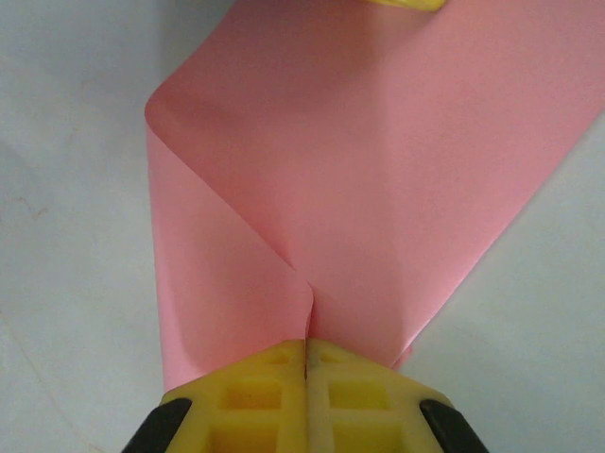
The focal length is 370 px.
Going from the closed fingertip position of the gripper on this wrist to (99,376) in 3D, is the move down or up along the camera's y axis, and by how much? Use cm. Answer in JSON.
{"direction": "down", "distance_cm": 2.0}

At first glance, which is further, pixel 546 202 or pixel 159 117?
pixel 159 117

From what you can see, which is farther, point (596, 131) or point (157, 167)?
point (157, 167)

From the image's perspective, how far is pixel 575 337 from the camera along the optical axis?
0.237 feet

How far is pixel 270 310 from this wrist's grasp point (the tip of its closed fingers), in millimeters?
16

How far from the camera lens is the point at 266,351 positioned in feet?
0.271

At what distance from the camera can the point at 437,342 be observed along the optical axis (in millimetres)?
83

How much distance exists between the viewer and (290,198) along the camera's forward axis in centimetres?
10.0

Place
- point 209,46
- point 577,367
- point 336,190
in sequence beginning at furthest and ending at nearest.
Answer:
point 209,46 > point 336,190 > point 577,367

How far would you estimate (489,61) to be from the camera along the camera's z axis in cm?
8.1

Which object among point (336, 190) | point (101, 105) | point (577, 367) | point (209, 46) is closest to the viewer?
point (577, 367)

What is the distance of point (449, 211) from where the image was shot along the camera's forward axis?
8.2 centimetres

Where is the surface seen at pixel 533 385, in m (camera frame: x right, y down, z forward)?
(0.047, 0.032, 0.075)

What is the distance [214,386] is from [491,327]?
2.29 inches

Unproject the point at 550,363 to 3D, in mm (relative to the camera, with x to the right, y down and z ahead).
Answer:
(50, 28, 74)

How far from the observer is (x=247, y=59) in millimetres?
108

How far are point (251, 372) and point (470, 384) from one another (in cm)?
4.7

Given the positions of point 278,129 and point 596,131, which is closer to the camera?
point 596,131

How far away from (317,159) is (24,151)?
0.141 m

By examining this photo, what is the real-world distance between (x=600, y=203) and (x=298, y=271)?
0.067 meters

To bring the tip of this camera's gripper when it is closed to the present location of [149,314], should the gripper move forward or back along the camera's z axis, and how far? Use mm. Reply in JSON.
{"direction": "forward", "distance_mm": 29}

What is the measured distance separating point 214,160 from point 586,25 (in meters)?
0.093

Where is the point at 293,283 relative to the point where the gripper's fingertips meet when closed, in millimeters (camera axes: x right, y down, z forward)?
(-3, -19, 4)

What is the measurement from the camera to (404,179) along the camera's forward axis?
87mm

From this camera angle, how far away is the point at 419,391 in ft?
0.218

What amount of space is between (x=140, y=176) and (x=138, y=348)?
59 mm

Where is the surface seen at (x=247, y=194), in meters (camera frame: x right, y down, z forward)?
(-0.015, -0.009, 0.106)
